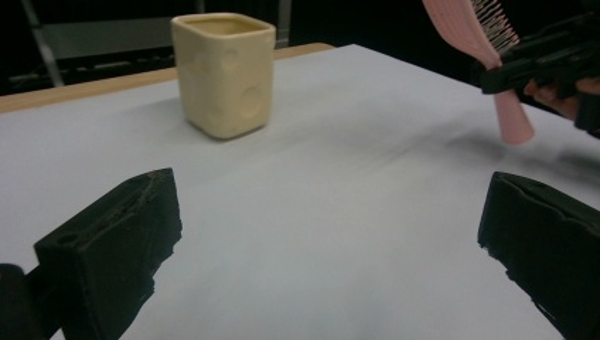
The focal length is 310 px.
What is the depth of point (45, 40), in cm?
132.9
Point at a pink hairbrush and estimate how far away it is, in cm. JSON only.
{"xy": [469, 21], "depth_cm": 26.0}
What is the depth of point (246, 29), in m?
0.34
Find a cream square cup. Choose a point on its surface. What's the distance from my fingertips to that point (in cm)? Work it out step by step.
Where the fingertips would meet: at (325, 190), depth ≈ 11.4 cm
Cream square cup: at (224, 41), depth ≈ 26.8 cm
Ahead = object depth - fingertip depth = 26.8 - 11.4 = 15.4 cm
Right of the fingertips ≈ -7.6 cm
Down from the fingertips ≈ -12.0 cm
Straight-line distance = √(ahead² + right² + down²) = √(15.4² + (-7.6)² + (-12.0)²) = 21.0 cm
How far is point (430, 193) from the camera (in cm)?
30.3
